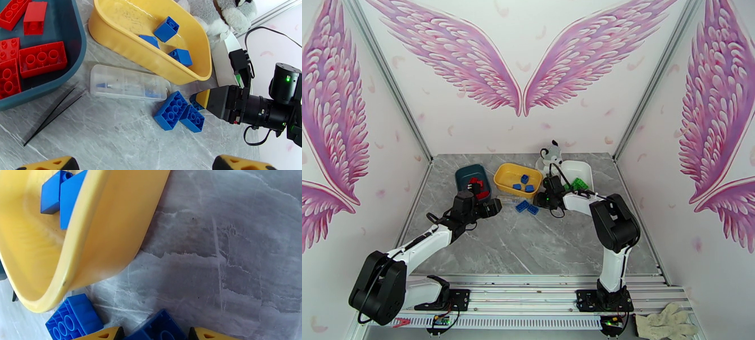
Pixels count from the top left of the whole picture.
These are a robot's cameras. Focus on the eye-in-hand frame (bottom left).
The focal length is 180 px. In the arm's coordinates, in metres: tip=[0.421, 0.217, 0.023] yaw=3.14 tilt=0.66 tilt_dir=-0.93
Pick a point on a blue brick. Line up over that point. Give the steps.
Blue brick: at (162, 330)
Going straight down, the gripper lands at: (159, 335)
Error right in the image ~ 0.003 m
Error up in the image ~ 0.005 m
Image right, in the arm's axes = (cos(yaw), sin(yaw)) = (cos(3.14), sin(3.14)) = (-1.000, 0.002)
Image up, in the arm's axes = (-sin(yaw), cos(yaw)) = (-0.002, -1.000)
Move = error right * image right + error up * image up = 0.003 * (-1.000, 0.002) + 0.005 * (-0.002, -1.000) = (-0.003, -0.005) m
Target = tip + move = (0.421, 0.217) + (-0.003, -0.005) = (0.418, 0.212) m
Length of the move = sqrt((-0.003)**2 + (-0.005)**2) = 0.006 m
Lined up before the move (within 0.02 m)? 0.006 < 0.02, so yes
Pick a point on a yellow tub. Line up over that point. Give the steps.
Yellow tub: at (109, 204)
Going straight down, the gripper lands at: (159, 335)
Error right in the image ~ 0.001 m
Error up in the image ~ 0.062 m
Image right, in the arm's axes = (cos(yaw), sin(yaw)) = (cos(3.14), sin(3.14)) = (-1.000, 0.002)
Image up, in the arm's axes = (-sin(yaw), cos(yaw)) = (-0.002, -1.000)
Move = error right * image right + error up * image up = 0.001 * (-1.000, 0.002) + 0.062 * (-0.002, -1.000) = (-0.001, -0.062) m
Target = tip + move = (0.421, 0.217) + (-0.001, -0.062) = (0.420, 0.155) m
Length of the move = sqrt((-0.001)**2 + (-0.062)**2) = 0.062 m
Lined up before the move (within 0.02 m)? 0.062 >= 0.02, so no
